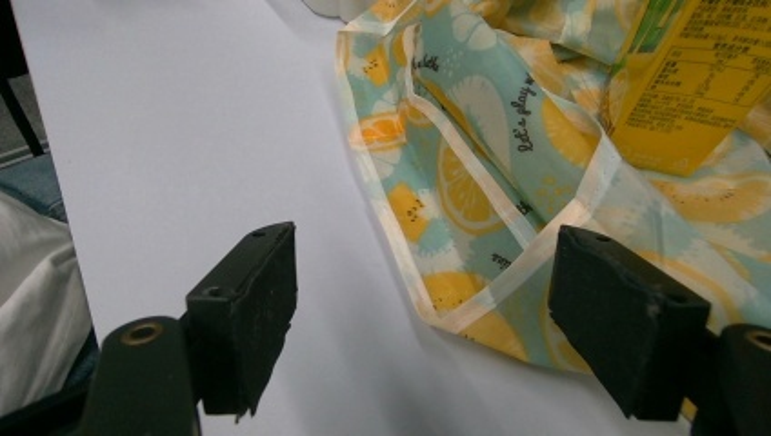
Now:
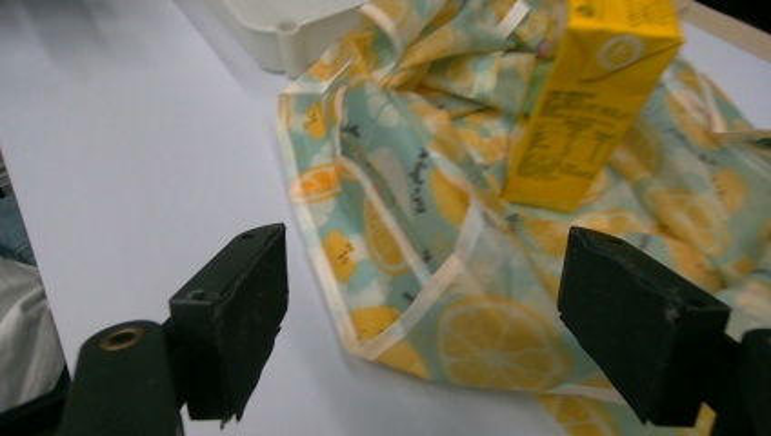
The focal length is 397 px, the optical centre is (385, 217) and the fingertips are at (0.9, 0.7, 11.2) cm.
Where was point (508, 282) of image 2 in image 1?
[658, 234]
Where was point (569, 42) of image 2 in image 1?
out of view
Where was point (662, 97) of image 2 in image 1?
out of view
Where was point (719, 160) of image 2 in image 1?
out of view
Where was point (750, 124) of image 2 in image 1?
out of view
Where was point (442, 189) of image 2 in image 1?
[557, 121]
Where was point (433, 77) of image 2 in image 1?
[514, 20]
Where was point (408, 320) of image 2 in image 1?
[501, 287]
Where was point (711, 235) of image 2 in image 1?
out of view
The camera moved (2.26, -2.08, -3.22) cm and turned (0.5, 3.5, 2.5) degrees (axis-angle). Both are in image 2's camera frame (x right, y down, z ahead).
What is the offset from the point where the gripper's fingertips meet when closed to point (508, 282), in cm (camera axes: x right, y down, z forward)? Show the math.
Same point in image 1: (658, 234)
Lens distortion: small
Corrected for the turn = (658, 234) rotated by (-0.5, -3.5, -2.5) degrees = (624, 226)
Parallax in x = 624 - 508 = 116 px
Pixels from centre = 624 - 385 = 239 px
Depth = (focal length * move right - pixels from centre * move ahead) / parallax = (397 * 2.26 - 239 * (-3.22)) / 116 = (897.22 - (-769.58)) / 116 = 1666.8 / 116 = 14.4 cm
Right of the camera = (x - centre x) * depth / focal length = (508 - 385) * 14.4 / 397 = 4.5 cm
Down from the camera = (y - centre y) * depth / focal length = (282 - 217) * 14.4 / 397 = 2.4 cm
From the fingertips = (right, down, depth) - fingertips = (4.5, 2.4, 14.4) - (0.9, 0.7, 11.2) = (3.6, 1.7, 3.2) cm
Would the fingertips close on that exact spot? no
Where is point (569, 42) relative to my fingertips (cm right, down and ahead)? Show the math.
Same point in image 1: out of view, so can't triangulate
Estimated depth ≈ 14.9 cm
Right of the camera ≈ 7.0 cm
Down from the camera ≈ -6.7 cm
From the fingertips = (right, down, depth) - fingertips = (7.0, -6.7, 14.9) - (0.9, 0.7, 11.2) = (6.1, -7.4, 3.7) cm
Would the fingertips close on that exact spot? no
